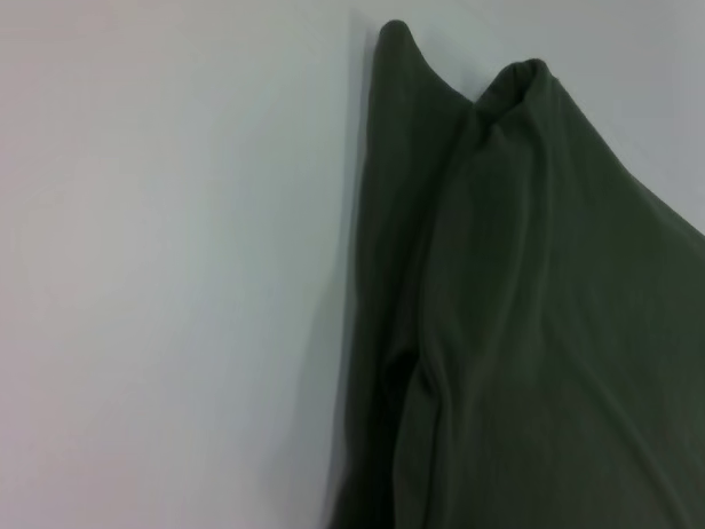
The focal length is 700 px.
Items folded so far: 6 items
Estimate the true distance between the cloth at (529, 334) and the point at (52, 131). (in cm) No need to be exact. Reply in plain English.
approx 18 centimeters
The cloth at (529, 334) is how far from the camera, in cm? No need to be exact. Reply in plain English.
27 centimeters, roughly.
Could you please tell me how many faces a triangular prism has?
Five faces
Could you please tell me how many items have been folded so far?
So far, 6 items have been folded.
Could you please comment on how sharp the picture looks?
The picture looks rather soft and slightly blurry.
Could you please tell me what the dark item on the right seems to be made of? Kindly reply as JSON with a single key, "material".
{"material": "fabric"}
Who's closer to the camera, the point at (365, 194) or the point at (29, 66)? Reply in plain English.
The point at (29, 66) is closer.
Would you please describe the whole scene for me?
A dark green piece of fabric lies folded and creased on a plain, pale surface. It fills much of the right side of the view, while the left side is empty.
